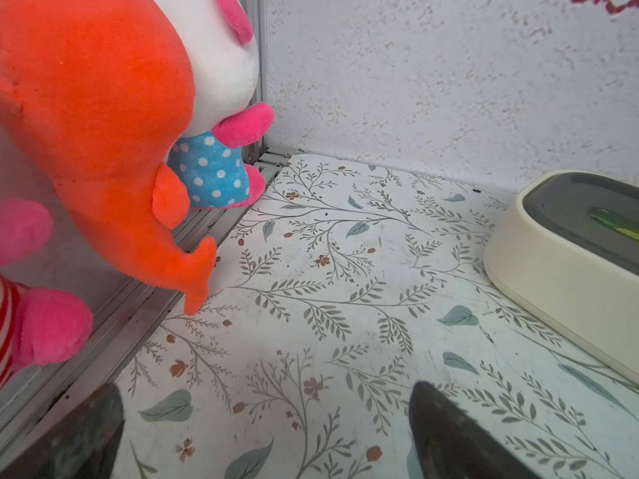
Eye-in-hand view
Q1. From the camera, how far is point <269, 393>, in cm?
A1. 19.3 centimetres

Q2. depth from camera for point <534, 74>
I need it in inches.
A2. 14.1 inches

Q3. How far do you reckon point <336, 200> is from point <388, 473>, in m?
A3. 0.247 metres

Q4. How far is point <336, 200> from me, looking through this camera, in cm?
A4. 36.0 centimetres

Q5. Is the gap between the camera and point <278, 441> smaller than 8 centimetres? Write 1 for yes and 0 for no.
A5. 0

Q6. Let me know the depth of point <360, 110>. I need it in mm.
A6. 428 millimetres

